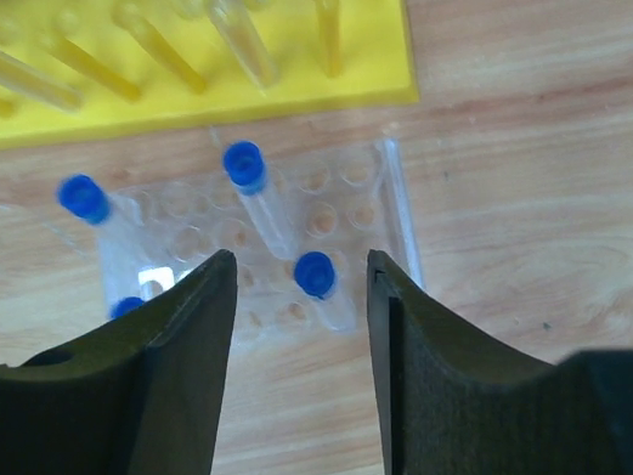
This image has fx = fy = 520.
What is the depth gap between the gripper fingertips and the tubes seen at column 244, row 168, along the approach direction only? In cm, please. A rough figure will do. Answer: 3 centimeters
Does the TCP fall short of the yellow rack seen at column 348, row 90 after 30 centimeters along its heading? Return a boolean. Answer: false
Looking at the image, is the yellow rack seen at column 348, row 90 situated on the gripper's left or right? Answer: right
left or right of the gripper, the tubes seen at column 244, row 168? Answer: left
